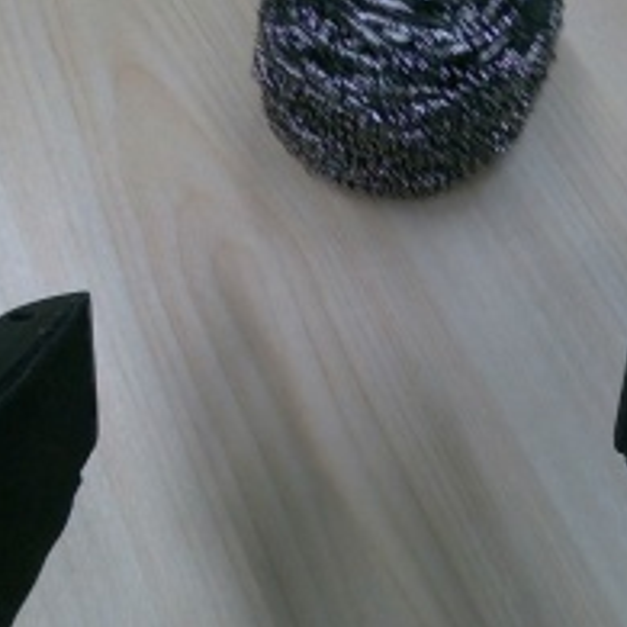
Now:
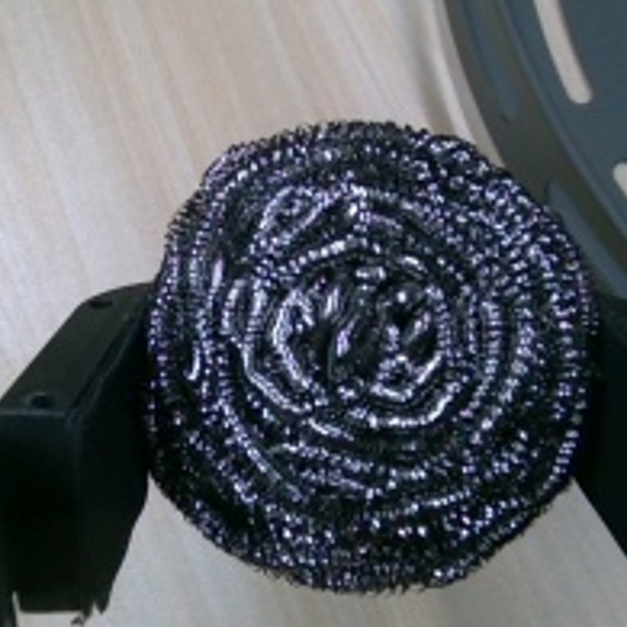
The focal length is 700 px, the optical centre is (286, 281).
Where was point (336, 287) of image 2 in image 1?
moved
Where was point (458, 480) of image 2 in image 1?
moved
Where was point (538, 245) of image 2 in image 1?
moved
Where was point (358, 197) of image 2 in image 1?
out of view
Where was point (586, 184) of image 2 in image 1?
out of view
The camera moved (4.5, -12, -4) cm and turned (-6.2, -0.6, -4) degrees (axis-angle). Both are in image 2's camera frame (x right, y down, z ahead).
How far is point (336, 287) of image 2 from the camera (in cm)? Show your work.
In image 1: it moved, so can't triangulate
Depth by eye ≈ 7.2 cm
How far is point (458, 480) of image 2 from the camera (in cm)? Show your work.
In image 1: it moved, so can't triangulate
Depth by eye ≈ 7.1 cm
